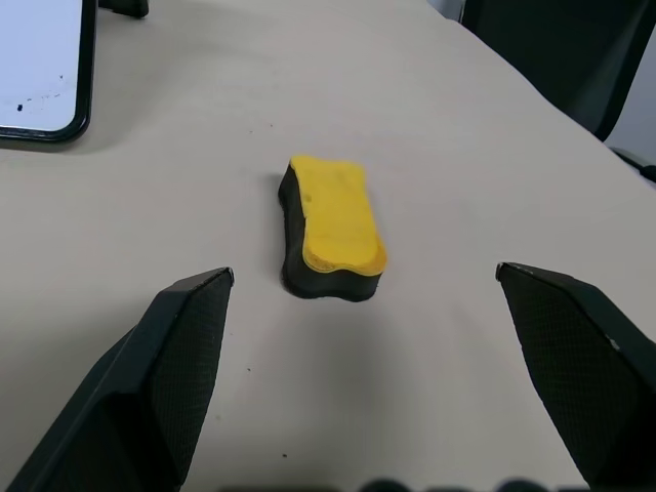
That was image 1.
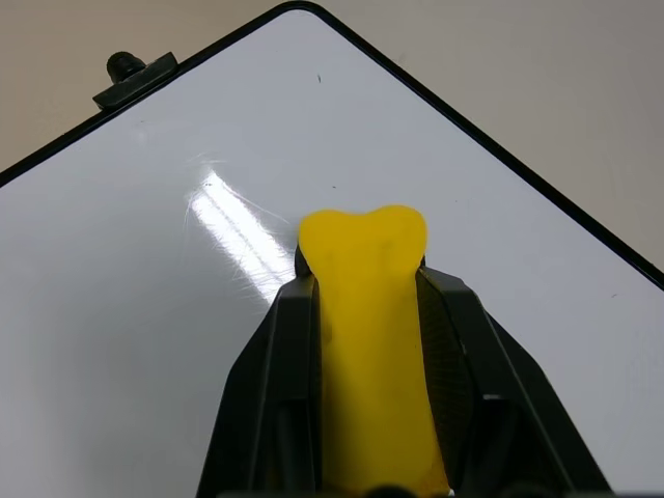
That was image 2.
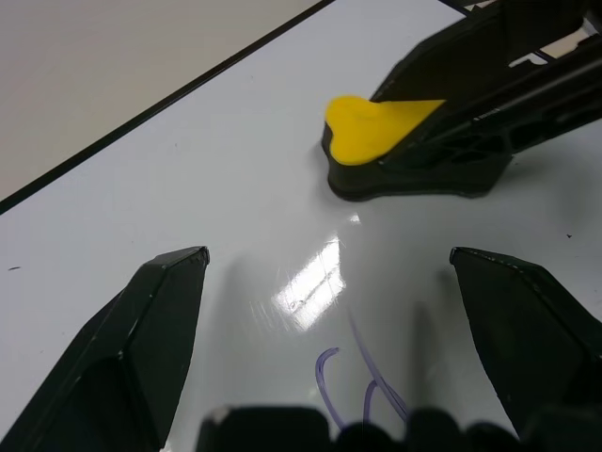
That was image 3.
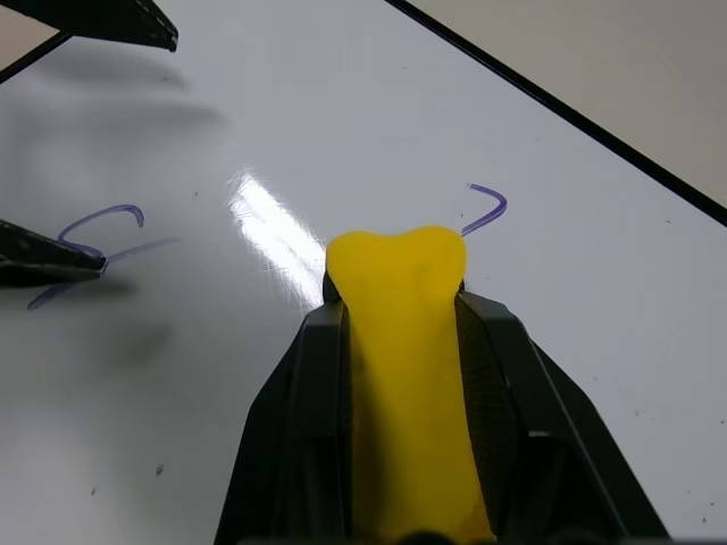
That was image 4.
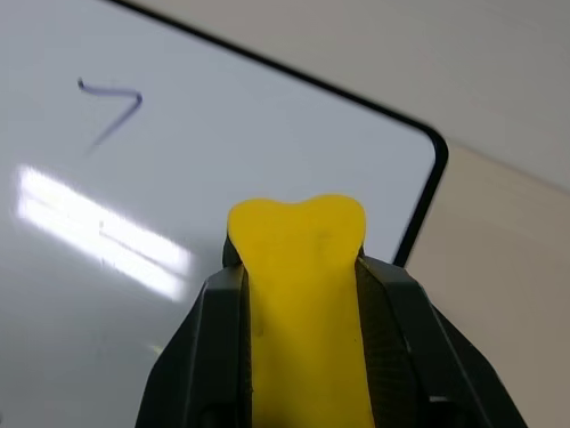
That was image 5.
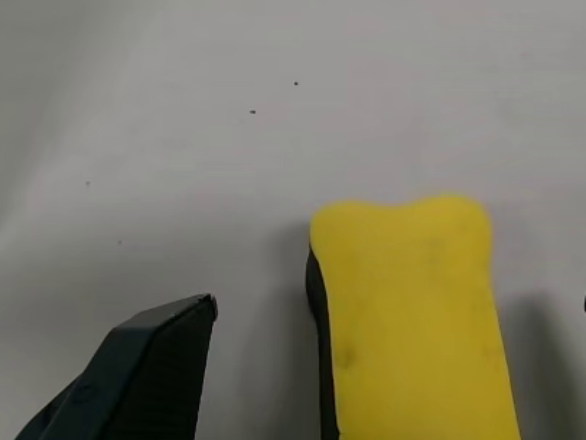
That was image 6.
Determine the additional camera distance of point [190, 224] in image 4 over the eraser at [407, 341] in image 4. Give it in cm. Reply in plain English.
Looks like 4.3 centimeters.
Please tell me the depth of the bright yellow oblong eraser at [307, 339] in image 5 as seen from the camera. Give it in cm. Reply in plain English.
9.3 centimeters, roughly.
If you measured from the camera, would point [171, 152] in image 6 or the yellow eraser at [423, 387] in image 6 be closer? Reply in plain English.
The yellow eraser at [423, 387] in image 6 is closer to the camera.
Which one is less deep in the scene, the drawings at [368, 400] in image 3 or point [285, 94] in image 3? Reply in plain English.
It looks like the drawings at [368, 400] in image 3 is nearer.
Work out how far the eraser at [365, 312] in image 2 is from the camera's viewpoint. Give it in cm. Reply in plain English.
The eraser at [365, 312] in image 2 sits about 9.5 centimeters away.
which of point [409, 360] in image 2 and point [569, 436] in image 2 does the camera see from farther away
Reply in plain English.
Point [409, 360] in image 2 is the farther one.
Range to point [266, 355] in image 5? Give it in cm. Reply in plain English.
Estimated at 9.2 centimeters.
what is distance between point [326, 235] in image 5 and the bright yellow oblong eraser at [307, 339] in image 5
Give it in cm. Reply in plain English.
It's about 2.4 centimeters.
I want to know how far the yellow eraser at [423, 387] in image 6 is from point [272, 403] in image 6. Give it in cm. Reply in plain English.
It comes to 3.7 centimeters.
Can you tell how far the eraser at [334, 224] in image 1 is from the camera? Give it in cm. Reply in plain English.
Its depth is about 15.2 centimeters.
